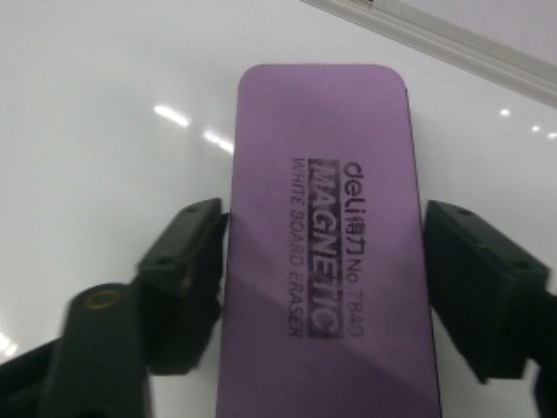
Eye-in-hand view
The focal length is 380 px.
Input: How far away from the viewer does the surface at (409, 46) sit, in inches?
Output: ~5.8 inches
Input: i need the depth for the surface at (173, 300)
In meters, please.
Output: ~0.068 meters
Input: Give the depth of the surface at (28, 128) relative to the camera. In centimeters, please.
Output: ~14.0 centimeters
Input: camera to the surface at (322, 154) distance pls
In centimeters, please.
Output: ~9.2 centimeters
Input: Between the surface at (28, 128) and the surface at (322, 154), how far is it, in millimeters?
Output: ~114 millimeters
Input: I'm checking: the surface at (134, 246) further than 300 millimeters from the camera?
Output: No
